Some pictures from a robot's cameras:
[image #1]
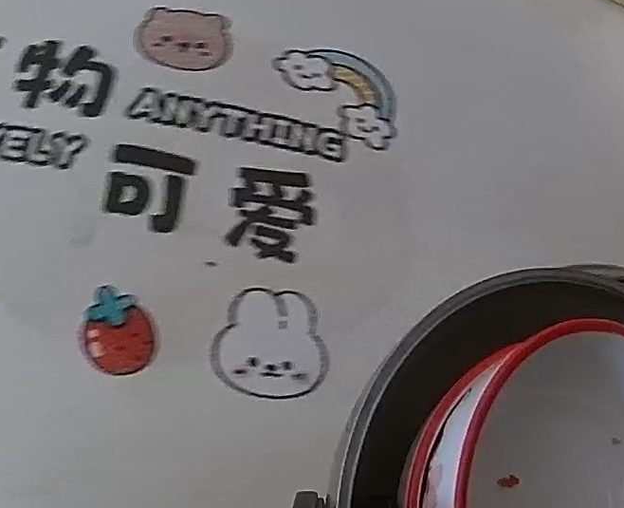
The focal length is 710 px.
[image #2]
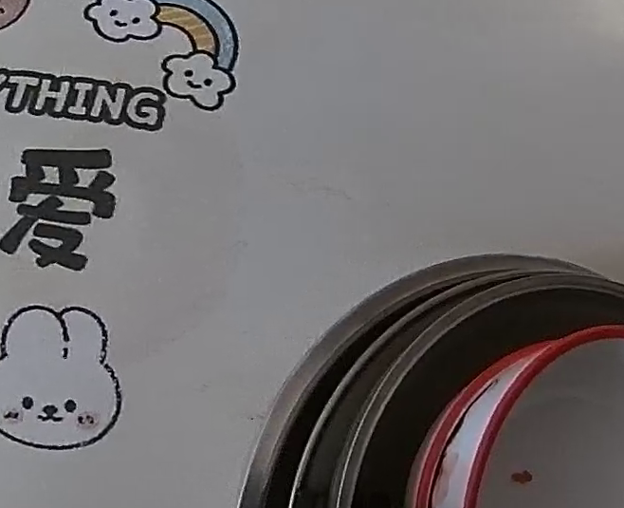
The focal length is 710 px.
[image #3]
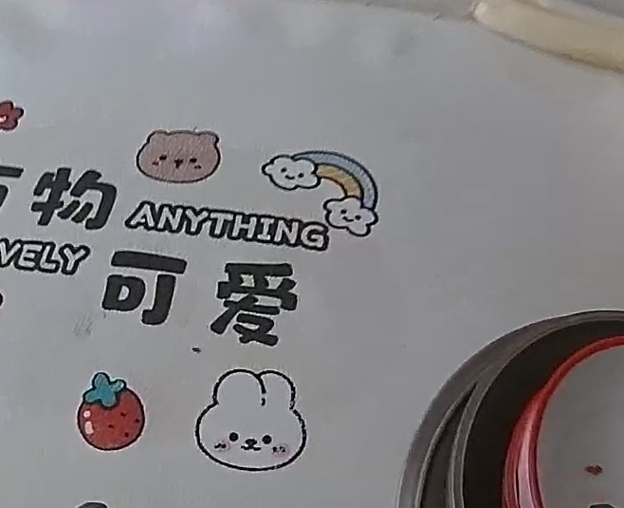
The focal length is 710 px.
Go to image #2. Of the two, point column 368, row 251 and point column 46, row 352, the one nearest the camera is point column 46, row 352.
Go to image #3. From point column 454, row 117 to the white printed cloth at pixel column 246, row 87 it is 10.8 cm.
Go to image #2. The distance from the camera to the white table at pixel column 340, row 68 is 24.0 cm.
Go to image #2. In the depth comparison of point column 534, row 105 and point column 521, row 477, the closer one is point column 521, row 477.
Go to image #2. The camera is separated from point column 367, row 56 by 24.4 cm.
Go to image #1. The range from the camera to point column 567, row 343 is 15.2 cm.
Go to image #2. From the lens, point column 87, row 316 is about 19.7 cm away.
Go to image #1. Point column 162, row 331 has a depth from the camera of 24.6 cm.
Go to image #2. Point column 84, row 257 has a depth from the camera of 20.1 cm.
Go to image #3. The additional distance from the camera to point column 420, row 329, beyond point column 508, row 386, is 8.2 cm.
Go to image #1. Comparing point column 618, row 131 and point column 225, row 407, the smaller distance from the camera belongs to point column 225, row 407.
